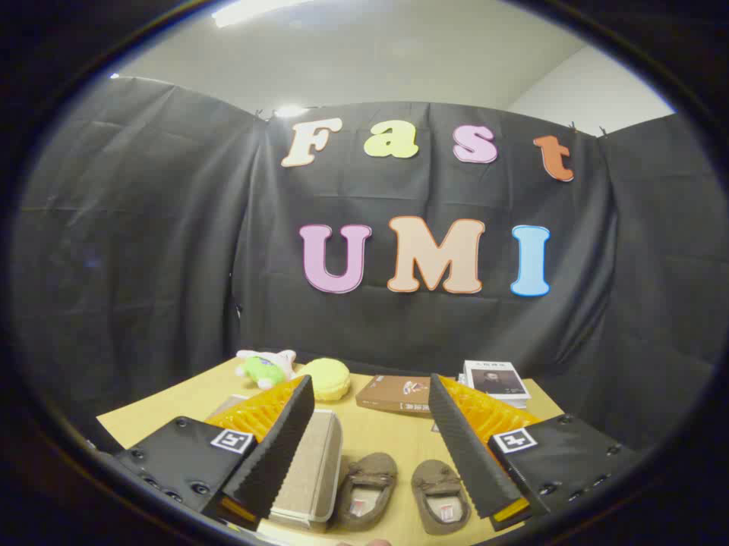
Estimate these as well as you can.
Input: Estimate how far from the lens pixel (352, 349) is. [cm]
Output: 99.3cm, roughly.
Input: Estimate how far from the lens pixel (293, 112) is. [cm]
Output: 111.6cm, roughly.
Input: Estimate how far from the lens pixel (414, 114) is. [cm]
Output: 94.8cm, roughly.
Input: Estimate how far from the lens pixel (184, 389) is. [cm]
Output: 56.4cm, roughly.
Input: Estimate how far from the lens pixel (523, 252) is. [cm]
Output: 85.3cm, roughly.
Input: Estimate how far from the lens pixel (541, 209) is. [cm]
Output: 83.2cm, roughly.
